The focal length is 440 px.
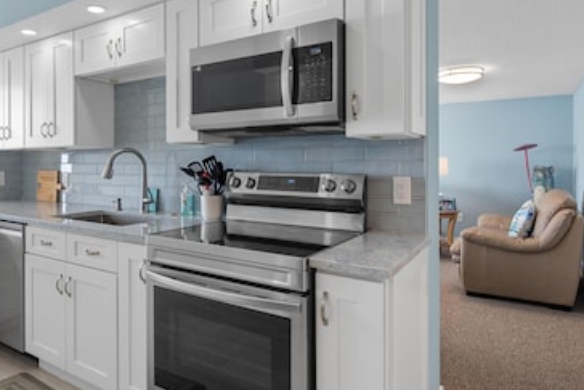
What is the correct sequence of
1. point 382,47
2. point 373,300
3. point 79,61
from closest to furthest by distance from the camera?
point 373,300 → point 382,47 → point 79,61

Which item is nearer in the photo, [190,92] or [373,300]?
[373,300]

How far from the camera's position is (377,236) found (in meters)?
1.97

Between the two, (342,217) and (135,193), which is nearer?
(342,217)

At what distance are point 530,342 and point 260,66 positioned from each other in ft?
9.32

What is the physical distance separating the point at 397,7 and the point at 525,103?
5904 millimetres

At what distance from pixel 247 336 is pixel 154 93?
184 centimetres

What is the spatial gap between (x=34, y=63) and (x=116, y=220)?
4.28ft

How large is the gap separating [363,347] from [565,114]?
253 inches

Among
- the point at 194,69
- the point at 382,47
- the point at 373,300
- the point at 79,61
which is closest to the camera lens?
the point at 373,300

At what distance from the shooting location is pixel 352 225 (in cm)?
209

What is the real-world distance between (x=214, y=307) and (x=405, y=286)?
71cm

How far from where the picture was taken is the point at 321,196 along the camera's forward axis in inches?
85.1

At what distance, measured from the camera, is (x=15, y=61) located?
9.99ft

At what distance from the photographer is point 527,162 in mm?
6726

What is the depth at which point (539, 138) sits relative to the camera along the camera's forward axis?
675 centimetres

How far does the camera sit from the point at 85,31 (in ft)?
8.61

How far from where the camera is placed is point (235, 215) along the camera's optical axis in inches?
94.0

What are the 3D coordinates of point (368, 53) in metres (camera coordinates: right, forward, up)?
(0.29, 1.77, 0.57)

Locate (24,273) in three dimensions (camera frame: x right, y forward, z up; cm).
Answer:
(-160, 251, -47)

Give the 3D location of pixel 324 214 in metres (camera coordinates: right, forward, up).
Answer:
(0.14, 2.15, -0.08)

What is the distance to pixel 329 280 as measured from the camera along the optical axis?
153cm

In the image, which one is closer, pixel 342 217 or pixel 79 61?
pixel 342 217
